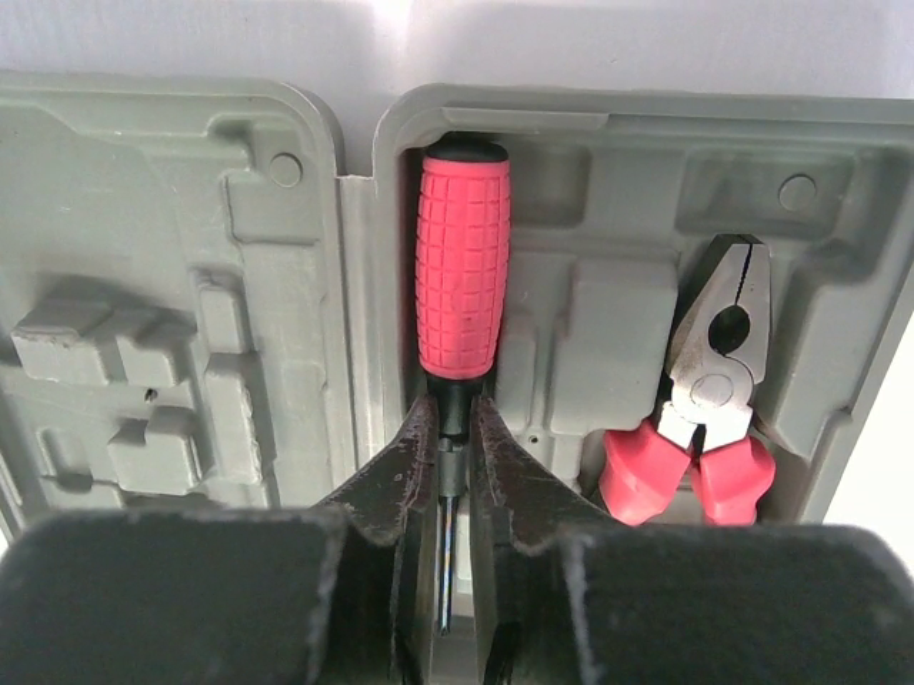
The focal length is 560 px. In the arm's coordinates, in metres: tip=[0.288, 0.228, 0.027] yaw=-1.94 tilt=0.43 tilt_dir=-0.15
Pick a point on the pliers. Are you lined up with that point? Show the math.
Pliers: pixel (719, 341)
Spot straight below the gripper: (454, 404)
Error right in the picture ≈ 0.066 m
Error up in the picture ≈ 0.021 m
Picture right, in the arm's axes = (cos(yaw), sin(yaw)) = (cos(-1.94), sin(-1.94)) = (-0.361, -0.933)
Picture up, in the arm's axes = (-sin(yaw), cos(yaw)) = (0.933, -0.361)
Move = error right × picture right + error up × picture up = 0.066 × (-0.361, -0.933) + 0.021 × (0.933, -0.361) = (-0.004, -0.069) m
Goal = tip + move = (0.288, 0.228) + (-0.004, -0.069) = (0.284, 0.159) m
Distance to move = √((-0.004)² + (-0.069)²) = 0.069 m
Lined up (within 0.02 m)? 0.069 ≥ 0.02, so no
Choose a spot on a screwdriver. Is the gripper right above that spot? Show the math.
Screwdriver: pixel (464, 196)
Spot straight below the gripper: (454, 404)
Error right in the picture ≈ 0.004 m
Error up in the picture ≈ 0.057 m
Picture right, in the arm's axes = (cos(yaw), sin(yaw)) = (cos(-1.94), sin(-1.94)) = (-0.361, -0.933)
Picture up, in the arm's axes = (-sin(yaw), cos(yaw)) = (0.933, -0.361)
Move = error right × picture right + error up × picture up = 0.004 × (-0.361, -0.933) + 0.057 × (0.933, -0.361) = (0.052, -0.024) m
Goal = tip + move = (0.288, 0.228) + (0.052, -0.024) = (0.340, 0.204) m
Distance to move = √(0.052² + (-0.024)²) = 0.057 m
Lined up (within 0.02 m)? 0.057 ≥ 0.02, so no
